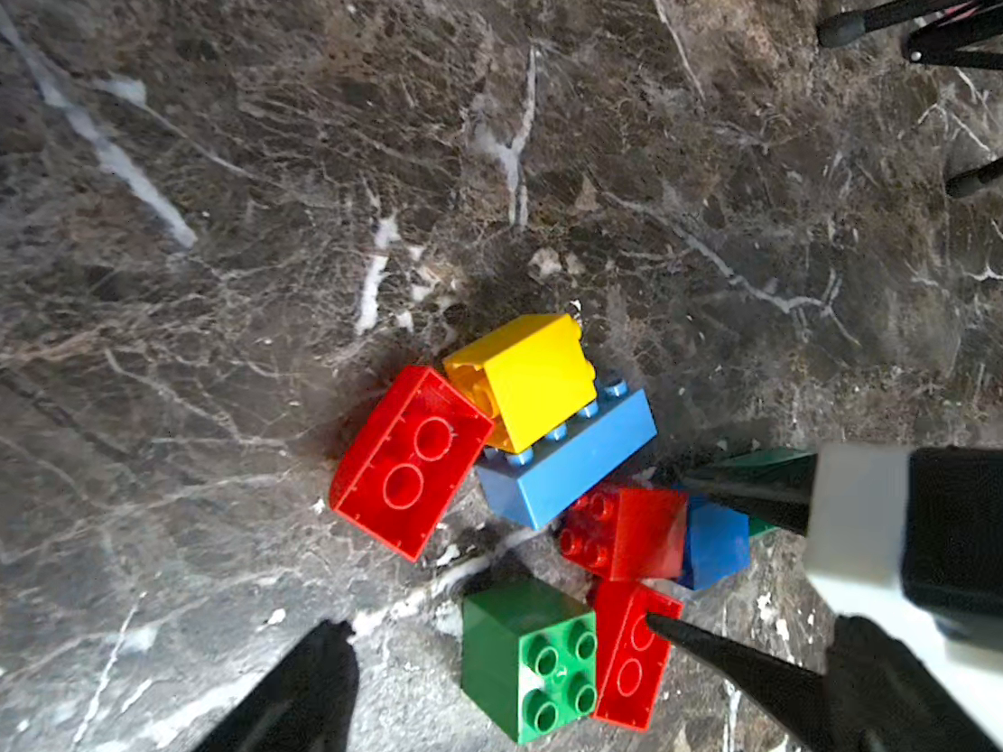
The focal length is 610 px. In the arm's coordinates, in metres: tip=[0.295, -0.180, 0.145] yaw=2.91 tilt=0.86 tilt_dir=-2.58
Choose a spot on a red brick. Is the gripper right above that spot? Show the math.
Red brick: at (624, 529)
Where the gripper would land: (355, 516)
Gap right in the picture ≈ 0.098 m
Gap up in the picture ≈ -0.018 m
Picture right, in the arm's axes = (cos(yaw), sin(yaw)) = (cos(2.91), sin(2.91)) = (-0.973, 0.230)
Picture up, in the arm's axes = (-sin(yaw), cos(yaw)) = (-0.230, -0.973)
Move = gap right × picture right + gap up × picture up = 0.098 × (-0.973, 0.230) + (-0.018) × (-0.230, -0.973) = (-0.091, 0.040) m
Target = tip + move = (0.295, -0.180) + (-0.091, 0.040) = (0.204, -0.140) m
Length of the move = √((-0.091)² + 0.040²) = 0.099 m
Lined up (within 0.02 m)? 0.099 ≥ 0.02, so no
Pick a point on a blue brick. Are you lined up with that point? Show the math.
Blue brick: at (713, 543)
Where the gripper would land: (355, 516)
Gap right in the picture ≈ 0.149 m
Gap up in the picture ≈ -0.031 m
Picture right, in the arm's axes = (cos(yaw), sin(yaw)) = (cos(2.91), sin(2.91)) = (-0.973, 0.230)
Picture up, in the arm's axes = (-sin(yaw), cos(yaw)) = (-0.230, -0.973)
Move = gap right × picture right + gap up × picture up = 0.149 × (-0.973, 0.230) + (-0.031) × (-0.230, -0.973) = (-0.138, 0.064) m
Target = tip + move = (0.295, -0.180) + (-0.138, 0.064) = (0.157, -0.116) m
Length of the move = √((-0.138)² + 0.064²) = 0.152 m
Lined up (within 0.02 m)? 0.152 ≥ 0.02, so no
